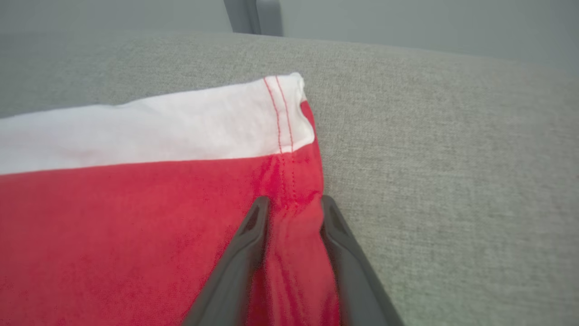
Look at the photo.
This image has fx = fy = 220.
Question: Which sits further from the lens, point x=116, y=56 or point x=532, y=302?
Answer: point x=116, y=56

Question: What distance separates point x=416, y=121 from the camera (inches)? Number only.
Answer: 4.1

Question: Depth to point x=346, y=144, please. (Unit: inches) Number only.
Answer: 4.0

